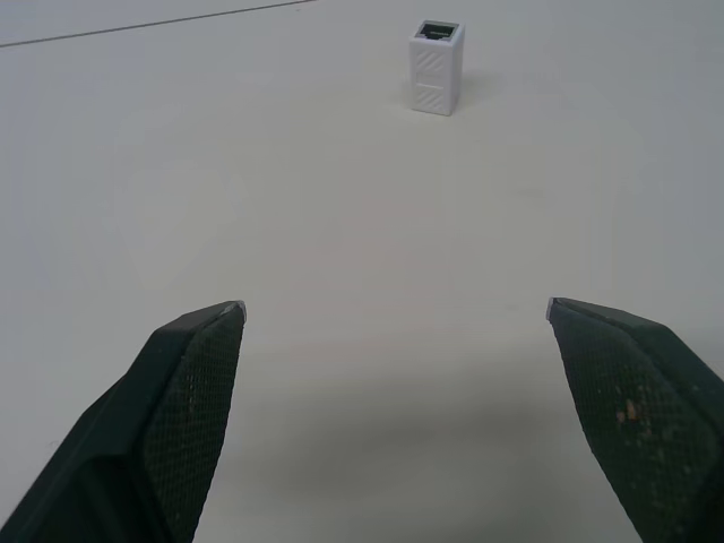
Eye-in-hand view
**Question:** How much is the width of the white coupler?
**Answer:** 0.023 m

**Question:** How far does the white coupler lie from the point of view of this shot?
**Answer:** 0.196 m

